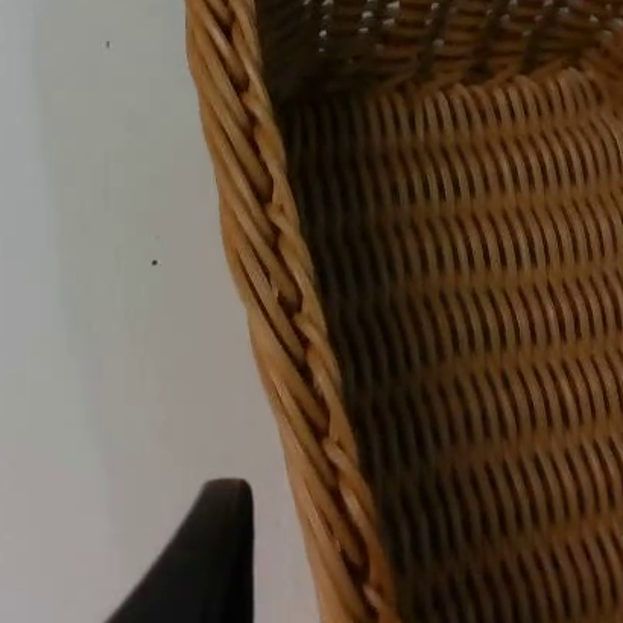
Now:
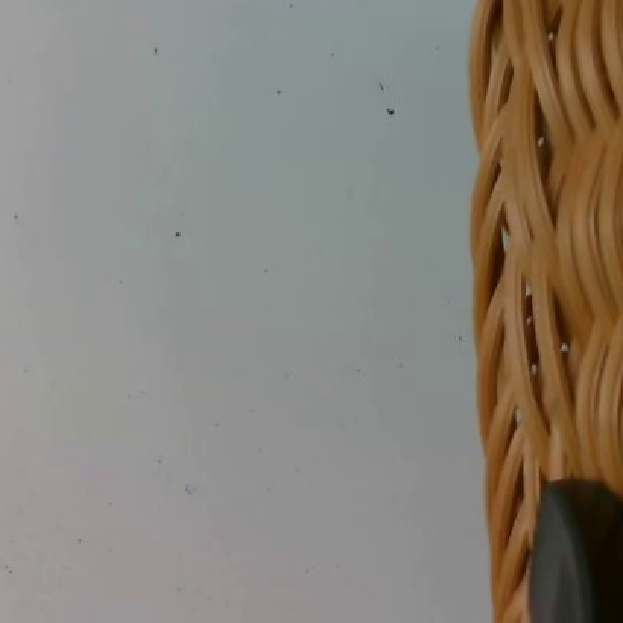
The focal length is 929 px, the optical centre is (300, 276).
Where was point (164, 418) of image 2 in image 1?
[171, 487]
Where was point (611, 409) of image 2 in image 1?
moved
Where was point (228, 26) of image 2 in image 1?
hidden
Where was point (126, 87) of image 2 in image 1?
[91, 96]
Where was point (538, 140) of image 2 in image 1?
moved
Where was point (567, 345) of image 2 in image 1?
moved
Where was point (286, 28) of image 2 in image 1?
hidden
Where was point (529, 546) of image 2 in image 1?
on the gripper
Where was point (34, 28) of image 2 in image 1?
out of view
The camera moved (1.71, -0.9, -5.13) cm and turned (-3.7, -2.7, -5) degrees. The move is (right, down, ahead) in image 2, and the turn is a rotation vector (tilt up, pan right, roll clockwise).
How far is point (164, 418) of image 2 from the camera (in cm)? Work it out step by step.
Same point in image 1: (171, 487)
Lens distortion: small
With the camera's turn undone = (171, 487) rotated by (3.7, 2.7, 5) degrees = (202, 414)
Disparity in x = 202 − 164 = 38 px
Pixels from centre = 202 − 300 = -98 px
Depth = (focal length × move right − pixels from centre × move ahead) ÷ disparity = (929 × 1.71 − (-98) × (-5.13)) ÷ 38 = (1588.59 − 502.74) ÷ 38 = 1085.85 ÷ 38 = 28.6 cm
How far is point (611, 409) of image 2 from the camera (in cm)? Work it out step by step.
Same point in image 1: it moved, so can't triangulate
Depth ≈ 10.4 cm
